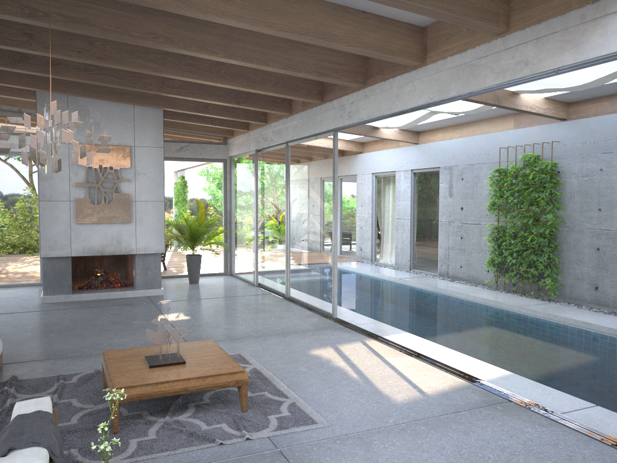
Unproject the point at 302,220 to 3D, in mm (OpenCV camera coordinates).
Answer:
(-105, -185, 8849)

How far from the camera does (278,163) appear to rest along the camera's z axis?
9766 millimetres

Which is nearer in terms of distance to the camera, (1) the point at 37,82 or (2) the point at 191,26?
(2) the point at 191,26

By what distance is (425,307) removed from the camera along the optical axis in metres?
9.03

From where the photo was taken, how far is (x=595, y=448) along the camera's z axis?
3727 mm

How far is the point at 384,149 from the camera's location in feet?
46.9

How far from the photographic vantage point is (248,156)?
1109 centimetres

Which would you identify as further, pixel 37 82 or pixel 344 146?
pixel 344 146

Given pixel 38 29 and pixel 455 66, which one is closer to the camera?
pixel 455 66

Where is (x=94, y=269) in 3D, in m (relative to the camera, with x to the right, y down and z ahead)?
(-4.49, 0.79, 11.22)

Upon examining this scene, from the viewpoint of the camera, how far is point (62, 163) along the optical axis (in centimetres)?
898

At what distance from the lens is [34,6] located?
5.07 metres

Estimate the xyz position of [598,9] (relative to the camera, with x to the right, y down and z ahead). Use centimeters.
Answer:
(201, -154, 371)

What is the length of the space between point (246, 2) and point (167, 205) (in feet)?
25.3

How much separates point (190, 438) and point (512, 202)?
808 cm

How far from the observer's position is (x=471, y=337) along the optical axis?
23.1ft

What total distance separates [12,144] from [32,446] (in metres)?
2.23

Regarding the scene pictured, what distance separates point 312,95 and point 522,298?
5.21m

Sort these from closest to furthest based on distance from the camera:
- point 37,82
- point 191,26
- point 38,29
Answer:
point 191,26
point 38,29
point 37,82

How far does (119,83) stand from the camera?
7.61m

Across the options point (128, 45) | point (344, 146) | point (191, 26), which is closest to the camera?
point (191, 26)

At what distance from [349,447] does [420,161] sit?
9789 millimetres

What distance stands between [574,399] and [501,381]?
0.66m
